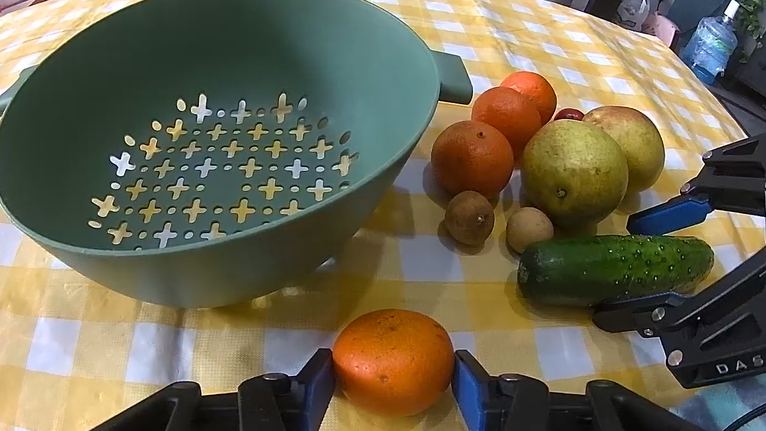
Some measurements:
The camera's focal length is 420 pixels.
### If the orange at (394, 362) is pushed straight away from the green colander, which way does the orange at (394, 362) slide in the image, left or right?
right

### Told to pick the object farther left in the photo, which should the robot choose: the orange at (394, 362) or the green colander?
the green colander

### Reading the image from its top edge downward, does the green colander come after the orange at (394, 362)?
no

### Suppose the photo is turned upside down. Does the green colander end up nearer the top than the orange at (394, 362)?
no

